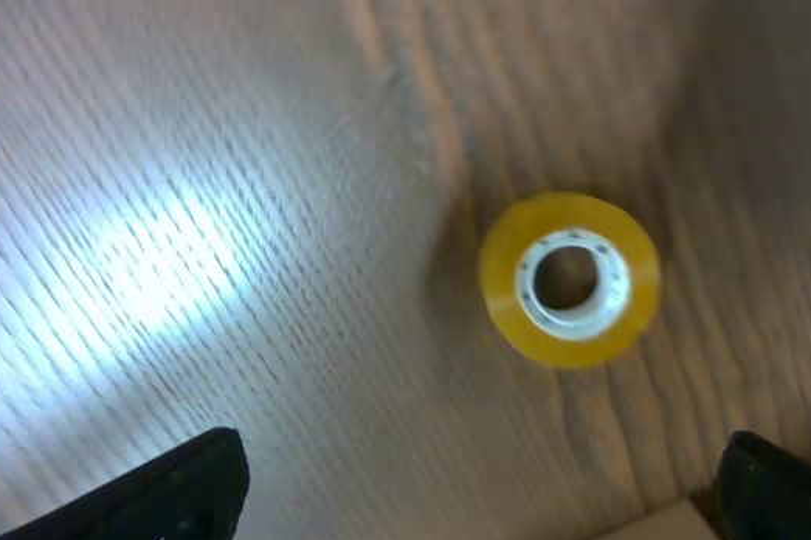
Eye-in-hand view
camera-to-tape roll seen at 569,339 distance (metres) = 0.16
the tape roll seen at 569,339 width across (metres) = 0.06
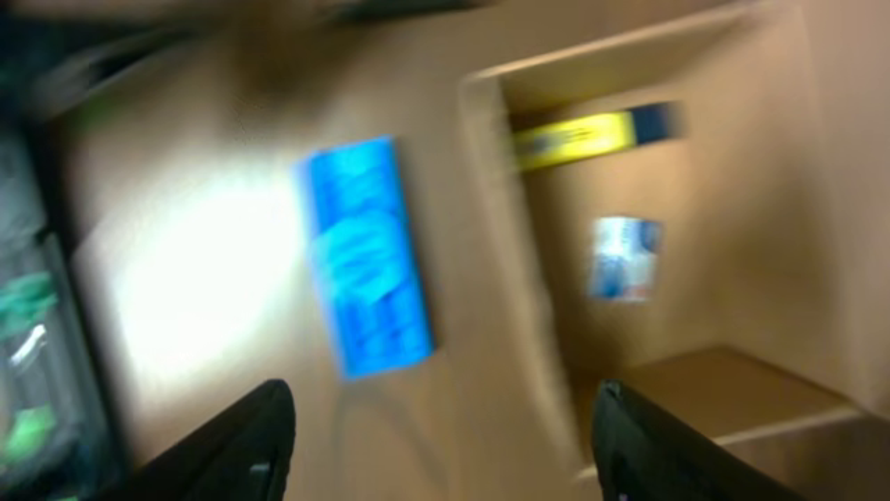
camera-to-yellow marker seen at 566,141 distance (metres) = 0.29
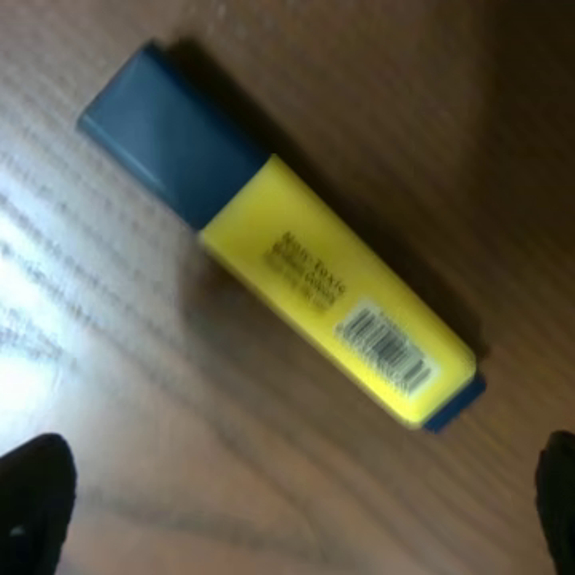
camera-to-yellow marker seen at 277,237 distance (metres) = 0.12
